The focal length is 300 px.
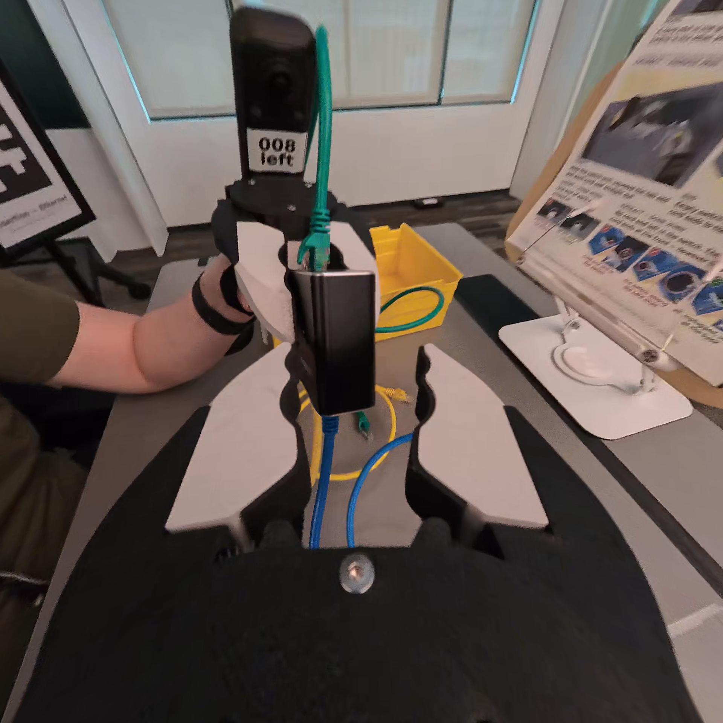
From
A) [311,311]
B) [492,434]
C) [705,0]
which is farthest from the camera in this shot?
[705,0]

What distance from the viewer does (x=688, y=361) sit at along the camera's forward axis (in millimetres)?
262

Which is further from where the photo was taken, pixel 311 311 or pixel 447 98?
pixel 447 98

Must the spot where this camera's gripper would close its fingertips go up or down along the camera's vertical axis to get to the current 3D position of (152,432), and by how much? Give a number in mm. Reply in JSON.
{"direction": "down", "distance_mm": 98}

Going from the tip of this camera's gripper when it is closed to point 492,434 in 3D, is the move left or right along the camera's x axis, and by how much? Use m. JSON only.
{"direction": "right", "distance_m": 0.037}

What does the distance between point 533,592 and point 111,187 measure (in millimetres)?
2982

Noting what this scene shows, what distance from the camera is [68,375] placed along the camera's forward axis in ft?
1.177

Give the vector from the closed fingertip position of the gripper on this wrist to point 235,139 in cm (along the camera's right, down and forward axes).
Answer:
(-95.2, -167.2, 214.4)

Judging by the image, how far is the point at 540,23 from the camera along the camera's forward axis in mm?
2366

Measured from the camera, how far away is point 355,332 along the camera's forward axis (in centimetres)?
13.2

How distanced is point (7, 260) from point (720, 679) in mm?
1181

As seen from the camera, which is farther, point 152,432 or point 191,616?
point 152,432

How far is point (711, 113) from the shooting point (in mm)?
262

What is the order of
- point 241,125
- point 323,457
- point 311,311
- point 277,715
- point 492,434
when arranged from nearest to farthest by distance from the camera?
point 277,715 < point 492,434 < point 311,311 < point 323,457 < point 241,125

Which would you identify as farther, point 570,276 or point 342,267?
point 570,276

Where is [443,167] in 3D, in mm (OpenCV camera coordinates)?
(777, -1841, 2877)

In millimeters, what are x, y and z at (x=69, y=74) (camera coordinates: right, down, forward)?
(-1602, -1577, 1666)

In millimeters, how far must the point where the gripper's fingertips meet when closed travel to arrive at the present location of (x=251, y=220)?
113

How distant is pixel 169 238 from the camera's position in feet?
8.275

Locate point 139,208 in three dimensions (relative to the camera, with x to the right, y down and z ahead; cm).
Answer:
(-156.3, -108.0, 213.5)

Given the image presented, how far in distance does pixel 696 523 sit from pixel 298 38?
0.520 m

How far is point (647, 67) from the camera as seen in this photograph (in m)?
0.302

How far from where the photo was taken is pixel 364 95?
240.1cm

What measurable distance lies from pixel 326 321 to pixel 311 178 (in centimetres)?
294.6

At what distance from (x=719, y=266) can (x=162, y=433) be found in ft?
1.957

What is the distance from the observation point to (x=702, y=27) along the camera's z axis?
26.9cm
